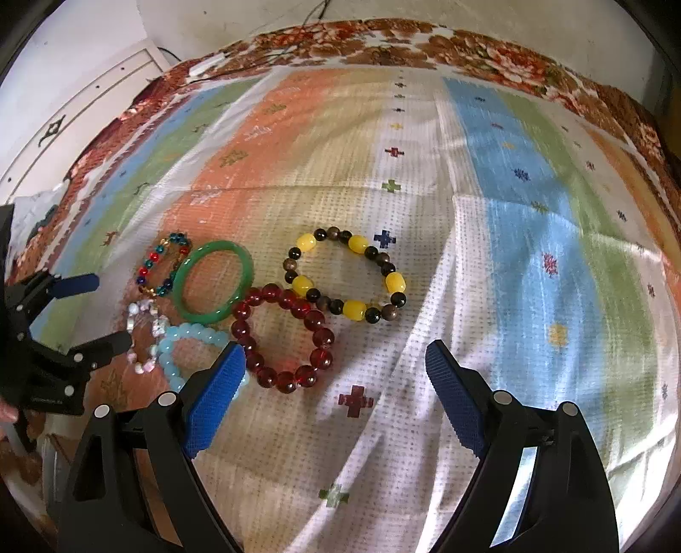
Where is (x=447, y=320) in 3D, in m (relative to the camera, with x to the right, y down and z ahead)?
(0.067, 0.026, 0.152)

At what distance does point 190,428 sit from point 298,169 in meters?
0.24

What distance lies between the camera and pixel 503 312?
5.86 inches

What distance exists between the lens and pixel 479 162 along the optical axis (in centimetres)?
22.5

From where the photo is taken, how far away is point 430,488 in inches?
3.99

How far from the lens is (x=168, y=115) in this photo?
43.7 cm

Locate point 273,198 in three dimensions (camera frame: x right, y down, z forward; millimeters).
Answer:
(-60, -73, 224)

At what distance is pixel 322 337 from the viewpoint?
15.1 centimetres

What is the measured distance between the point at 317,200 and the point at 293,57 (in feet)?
2.00

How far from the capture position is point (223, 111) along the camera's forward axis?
36.7 centimetres

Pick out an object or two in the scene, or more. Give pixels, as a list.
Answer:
- red bracelet [282,338]

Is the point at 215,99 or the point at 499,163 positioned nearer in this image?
the point at 499,163

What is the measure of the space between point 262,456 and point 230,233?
0.18m

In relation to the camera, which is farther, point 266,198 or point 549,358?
point 266,198

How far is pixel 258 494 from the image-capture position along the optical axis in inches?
4.19

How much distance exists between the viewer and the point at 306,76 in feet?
1.32

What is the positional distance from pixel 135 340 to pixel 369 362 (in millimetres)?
191

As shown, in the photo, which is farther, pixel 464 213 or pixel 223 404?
pixel 464 213
